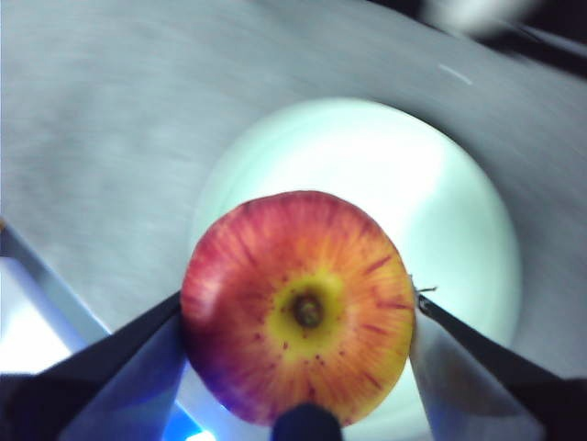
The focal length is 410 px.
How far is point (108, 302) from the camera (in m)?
0.35
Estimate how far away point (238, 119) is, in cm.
33.1
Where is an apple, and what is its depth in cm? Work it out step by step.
Pixel: (298, 294)
Opposite edges: (182, 308), (413, 308)
Size in pixels = 413 - 182 = 231 px
Real size ~ 6.3 cm
Depth = focal length * real size / size in pixels = 410 * 6.3 / 231 = 11.2 cm
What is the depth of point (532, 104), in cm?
25.4
